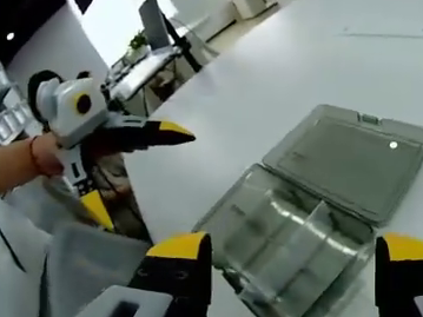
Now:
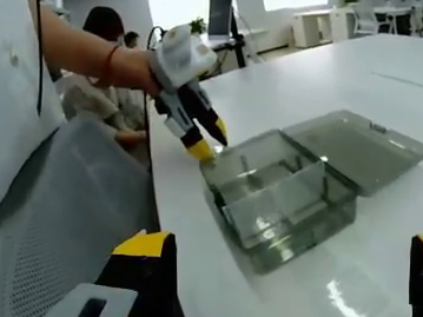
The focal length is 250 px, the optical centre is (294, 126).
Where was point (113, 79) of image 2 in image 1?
moved
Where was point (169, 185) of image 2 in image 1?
hidden
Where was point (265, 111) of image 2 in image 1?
[236, 124]
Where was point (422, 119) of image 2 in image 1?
[410, 81]
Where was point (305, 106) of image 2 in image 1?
[276, 104]
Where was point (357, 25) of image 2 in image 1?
out of view
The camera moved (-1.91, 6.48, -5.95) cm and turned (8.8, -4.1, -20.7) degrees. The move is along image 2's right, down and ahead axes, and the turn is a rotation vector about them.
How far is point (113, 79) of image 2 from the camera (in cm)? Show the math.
In image 1: it moved, so can't triangulate
Estimated depth ≈ 27.7 cm
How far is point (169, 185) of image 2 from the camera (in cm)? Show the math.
In image 1: hidden, so can't triangulate
Estimated depth ≈ 32.8 cm
